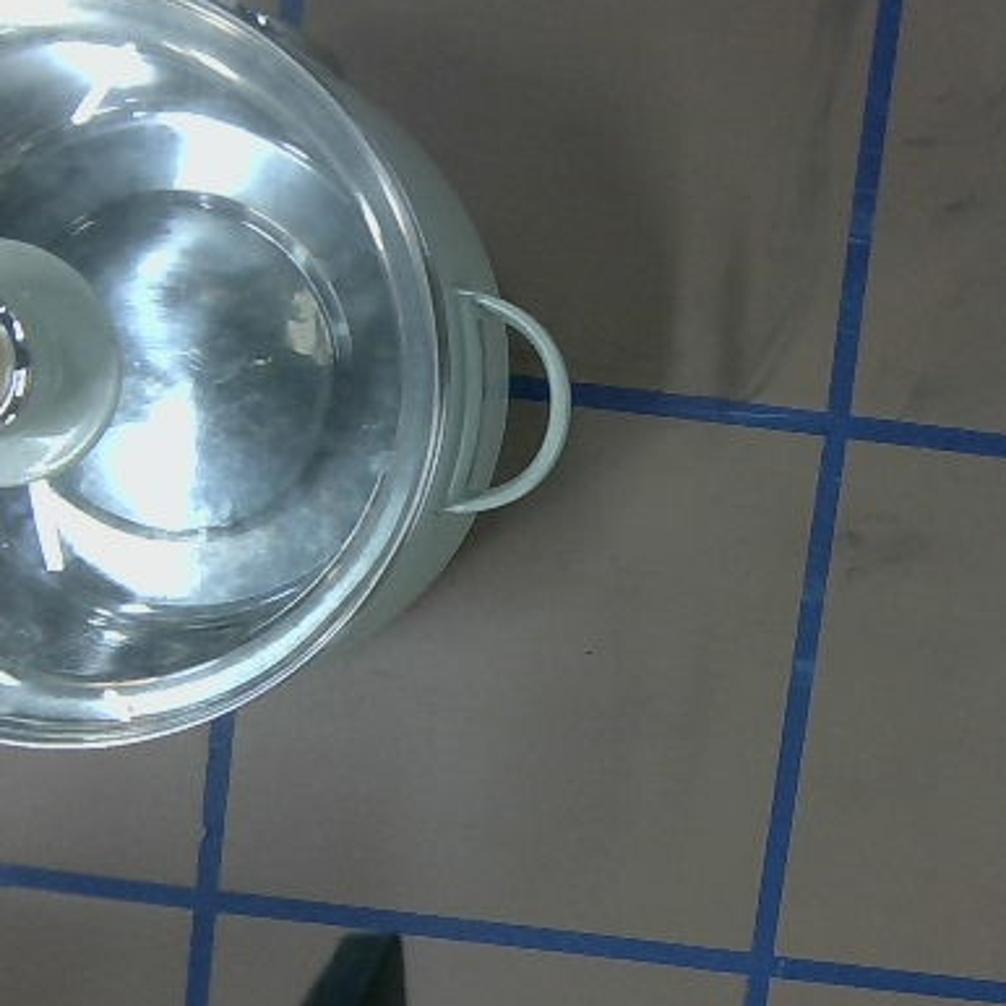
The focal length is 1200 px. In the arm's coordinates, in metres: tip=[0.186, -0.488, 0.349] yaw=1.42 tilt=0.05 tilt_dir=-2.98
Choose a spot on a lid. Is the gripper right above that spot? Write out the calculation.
Lid: pixel (225, 509)
Where the gripper would land: (718, 609)
Offset right in the image ~ -0.178 m
Offset up in the image ~ 0.048 m
Image right, in the arm's axes = (cos(yaw), sin(yaw)) = (cos(1.42), sin(1.42)) = (0.150, 0.989)
Image up, in the arm's axes = (-sin(yaw), cos(yaw)) = (-0.989, 0.150)
Move = offset right * image right + offset up * image up = -0.178 * (0.150, 0.989) + 0.048 * (-0.989, 0.150) = (-0.074, -0.169) m
New position = tip + move = (0.186, -0.488) + (-0.074, -0.169) = (0.112, -0.657) m
Distance to move = sqrt((-0.074)**2 + (-0.169)**2) = 0.184 m
Lined up (within 0.02 m)? 0.184 >= 0.02, so no
